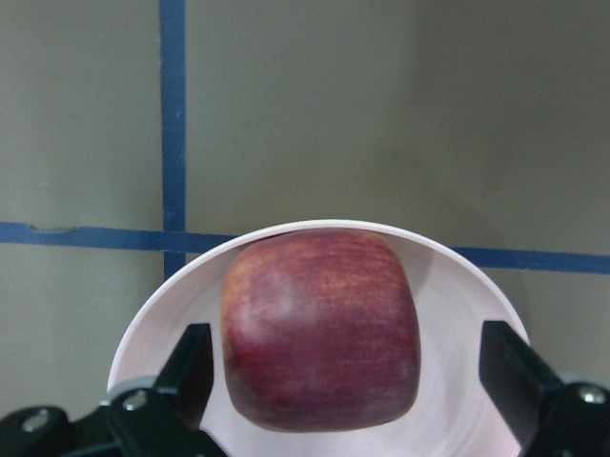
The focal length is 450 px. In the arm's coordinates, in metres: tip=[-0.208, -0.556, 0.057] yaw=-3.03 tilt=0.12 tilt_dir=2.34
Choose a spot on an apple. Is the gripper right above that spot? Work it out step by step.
Apple: pixel (320, 332)
Going straight down, the gripper lands at: (344, 334)
Gap right in the image ≈ -0.011 m
Gap up in the image ≈ 0.013 m
Image right, in the arm's axes = (cos(yaw), sin(yaw)) = (cos(-3.03), sin(-3.03)) = (-0.994, -0.111)
Image up, in the arm's axes = (-sin(yaw), cos(yaw)) = (0.111, -0.994)
Move = gap right × image right + gap up × image up = -0.011 × (-0.994, -0.111) + 0.013 × (0.111, -0.994) = (0.012, -0.012) m
Target = tip + move = (-0.208, -0.556) + (0.012, -0.012) = (-0.196, -0.568) m
Distance to move = √(0.012² + (-0.012)²) = 0.017 m
Lined up (within 0.02 m)? 0.017 < 0.02, so yes
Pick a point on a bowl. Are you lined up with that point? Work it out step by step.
Bowl: pixel (454, 421)
Going straight down, the gripper lands at: (344, 334)
Gap right in the image ≈ 0.064 m
Gap up in the image ≈ -0.086 m
Image right, in the arm's axes = (cos(yaw), sin(yaw)) = (cos(-3.03), sin(-3.03)) = (-0.994, -0.111)
Image up, in the arm's axes = (-sin(yaw), cos(yaw)) = (0.111, -0.994)
Move = gap right × image right + gap up × image up = 0.064 × (-0.994, -0.111) + (-0.086) × (0.111, -0.994) = (-0.073, 0.078) m
Target = tip + move = (-0.208, -0.556) + (-0.073, 0.078) = (-0.281, -0.478) m
Distance to move = √((-0.073)² + 0.078²) = 0.107 m
Lined up (within 0.02 m)? 0.107 ≥ 0.02, so no
